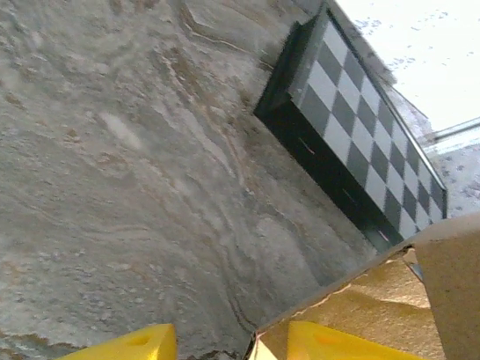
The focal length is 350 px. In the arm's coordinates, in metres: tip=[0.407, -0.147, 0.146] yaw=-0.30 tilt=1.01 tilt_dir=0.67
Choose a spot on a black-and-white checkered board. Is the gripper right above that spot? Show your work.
Black-and-white checkered board: at (361, 132)
Where the gripper would land: (70, 335)
Gap right in the image ≈ 0.270 m
Gap up in the image ≈ 0.211 m
Image right, in the arm's axes = (cos(yaw), sin(yaw)) = (cos(-0.30), sin(-0.30)) = (0.955, -0.296)
Image up, in the arm's axes = (-sin(yaw), cos(yaw)) = (0.296, 0.955)
Move = gap right * image right + gap up * image up = 0.270 * (0.955, -0.296) + 0.211 * (0.296, 0.955) = (0.320, 0.122) m
Goal = tip + move = (0.407, -0.147) + (0.320, 0.122) = (0.727, -0.025) m
Length of the move = sqrt(0.320^2 + 0.122^2) = 0.342 m
Lined up (within 0.02 m)? 0.342 >= 0.02, so no
